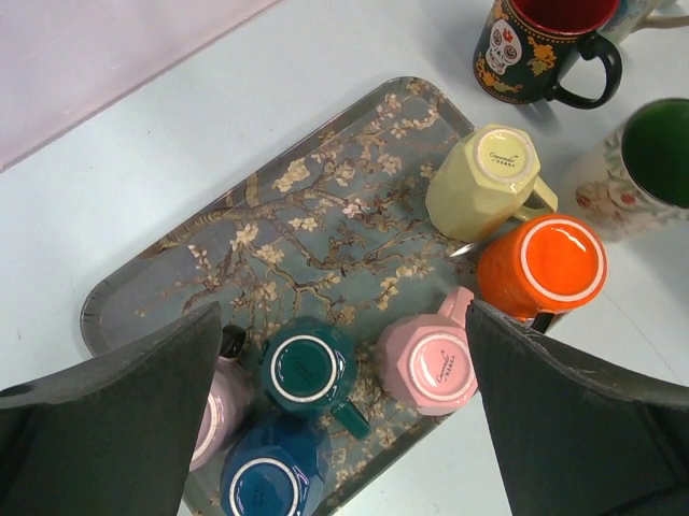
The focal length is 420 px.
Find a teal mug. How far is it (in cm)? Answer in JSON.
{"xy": [309, 359], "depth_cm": 30.1}
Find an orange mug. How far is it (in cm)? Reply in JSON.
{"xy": [546, 266], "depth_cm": 34.7}
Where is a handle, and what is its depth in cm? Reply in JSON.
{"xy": [592, 45], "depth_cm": 38.1}
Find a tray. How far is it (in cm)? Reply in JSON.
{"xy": [326, 235], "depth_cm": 43.7}
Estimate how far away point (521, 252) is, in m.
0.346
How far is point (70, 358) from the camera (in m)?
0.416
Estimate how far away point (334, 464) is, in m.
0.392
